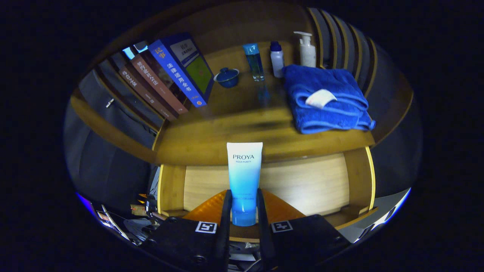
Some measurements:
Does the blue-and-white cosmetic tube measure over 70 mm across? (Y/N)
N.
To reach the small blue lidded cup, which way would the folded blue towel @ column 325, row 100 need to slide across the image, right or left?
Left.
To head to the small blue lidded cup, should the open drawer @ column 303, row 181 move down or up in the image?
Up.
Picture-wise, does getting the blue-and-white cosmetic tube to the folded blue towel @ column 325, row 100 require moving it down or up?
Up.
